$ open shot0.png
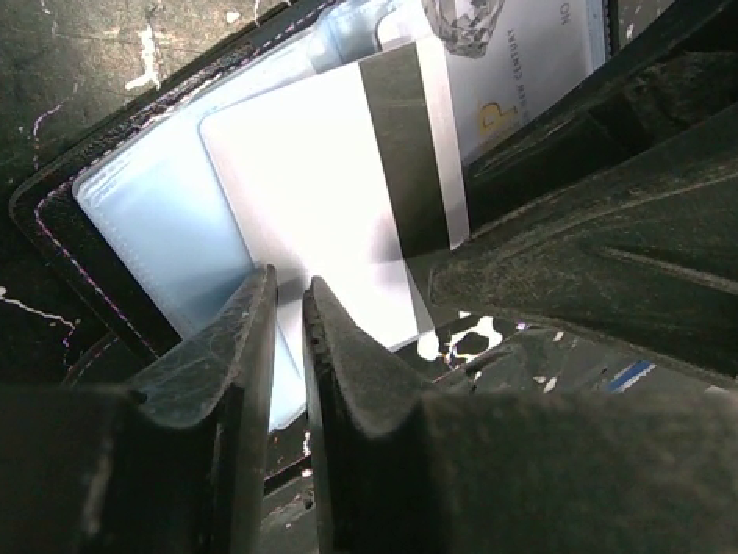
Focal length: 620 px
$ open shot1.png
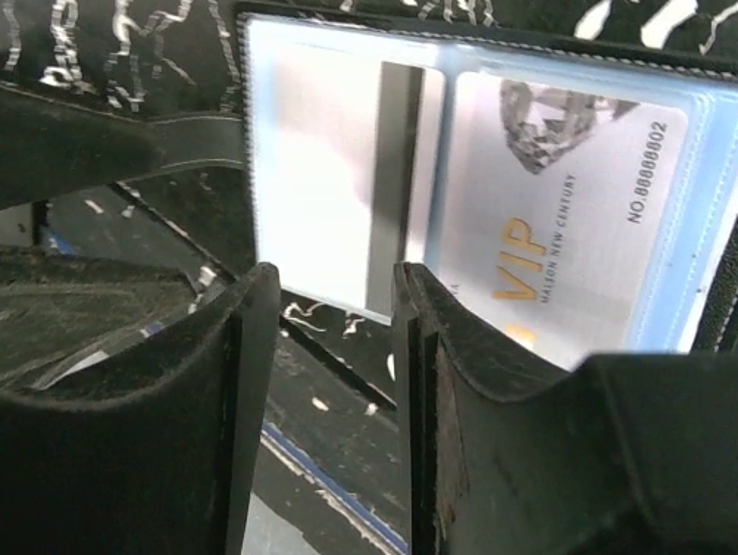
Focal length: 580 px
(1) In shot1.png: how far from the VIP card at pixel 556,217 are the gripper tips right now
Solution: About 5.8 centimeters straight-line.
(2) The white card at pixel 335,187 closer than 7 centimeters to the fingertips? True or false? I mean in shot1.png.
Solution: True
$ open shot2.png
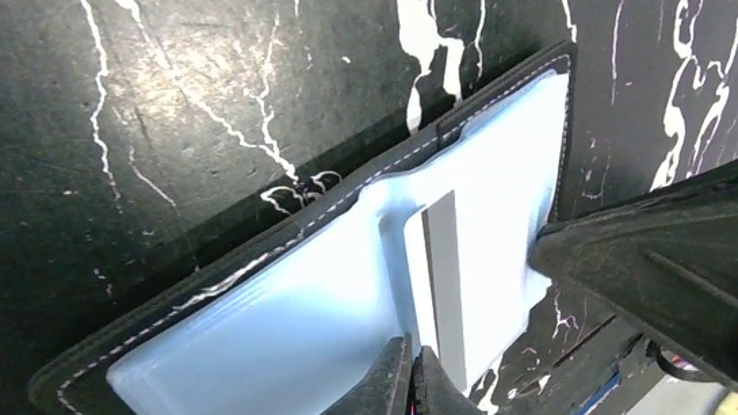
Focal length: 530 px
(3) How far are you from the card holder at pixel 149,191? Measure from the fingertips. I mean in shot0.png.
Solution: It's 4.3 centimeters.
